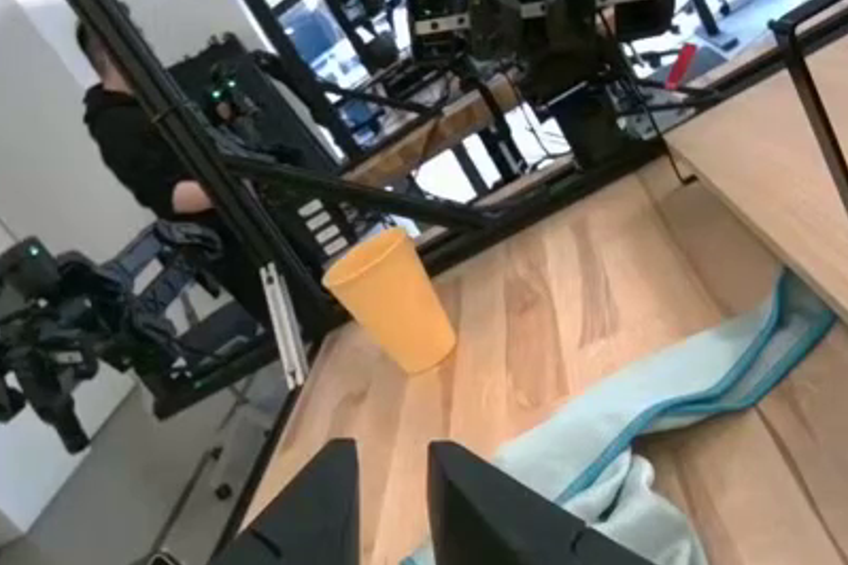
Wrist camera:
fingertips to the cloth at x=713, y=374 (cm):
29
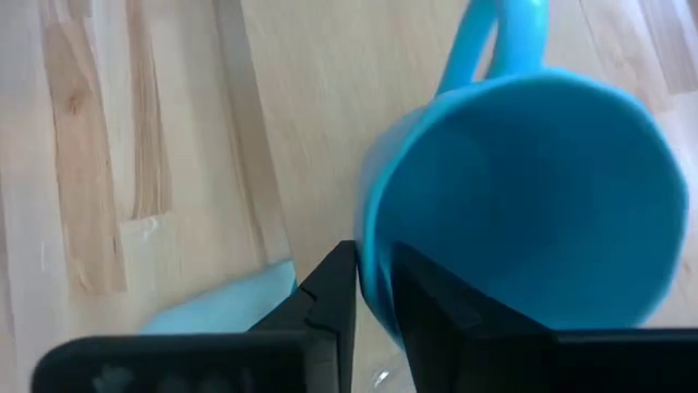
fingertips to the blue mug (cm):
7
